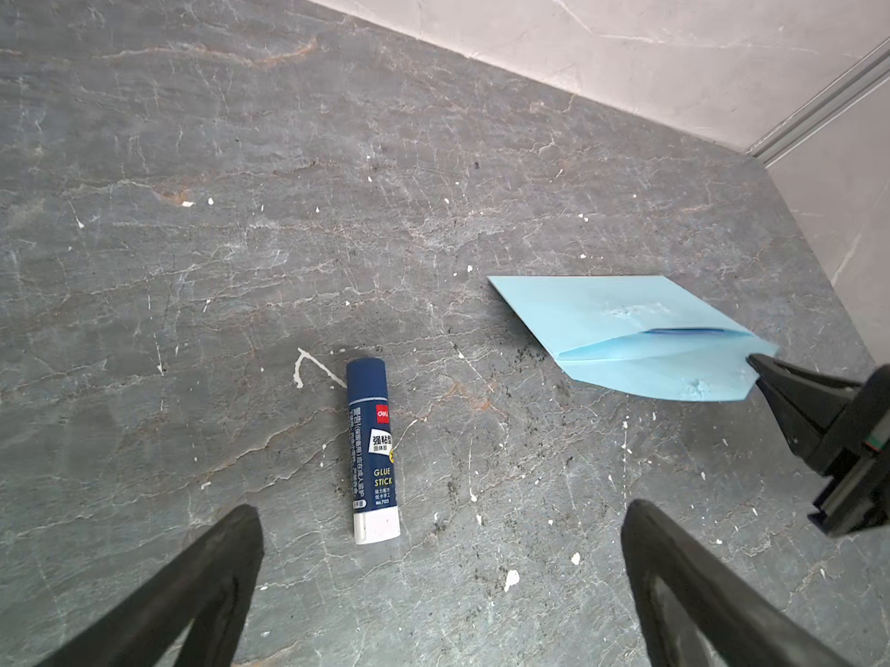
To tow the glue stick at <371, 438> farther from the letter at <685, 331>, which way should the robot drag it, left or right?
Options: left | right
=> left
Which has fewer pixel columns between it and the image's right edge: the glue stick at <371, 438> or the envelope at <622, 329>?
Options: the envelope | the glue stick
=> the envelope
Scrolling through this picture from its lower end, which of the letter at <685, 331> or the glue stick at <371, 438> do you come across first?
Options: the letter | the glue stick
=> the glue stick
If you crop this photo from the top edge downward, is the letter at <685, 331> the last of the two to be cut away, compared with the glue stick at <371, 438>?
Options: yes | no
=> no
